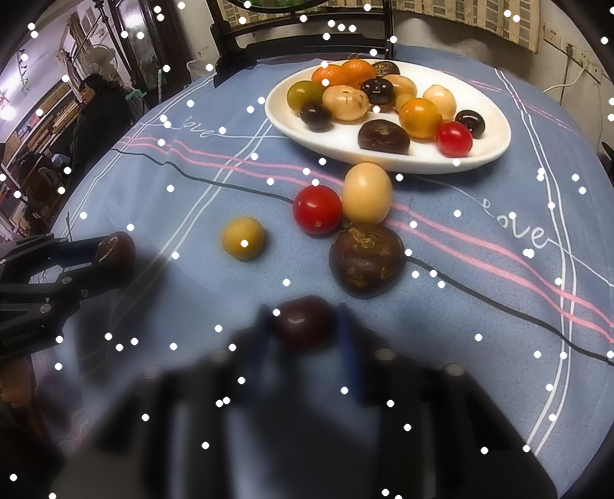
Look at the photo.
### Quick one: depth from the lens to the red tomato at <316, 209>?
Around 5.4 in.

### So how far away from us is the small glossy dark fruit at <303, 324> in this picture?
The depth is 4.2 in.

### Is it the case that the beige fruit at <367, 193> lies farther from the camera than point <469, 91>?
No.

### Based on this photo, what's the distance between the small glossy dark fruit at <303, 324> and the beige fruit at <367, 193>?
Somewhere around 3.1 in.

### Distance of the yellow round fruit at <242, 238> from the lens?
5.6 in, roughly.

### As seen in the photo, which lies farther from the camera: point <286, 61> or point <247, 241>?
It's point <286, 61>.

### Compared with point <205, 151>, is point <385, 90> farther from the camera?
No.

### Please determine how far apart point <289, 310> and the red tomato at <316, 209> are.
Somewhere around 2.4 in.

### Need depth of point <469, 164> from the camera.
Estimated at 4.7 in.

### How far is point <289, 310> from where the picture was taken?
Approximately 4.4 in.

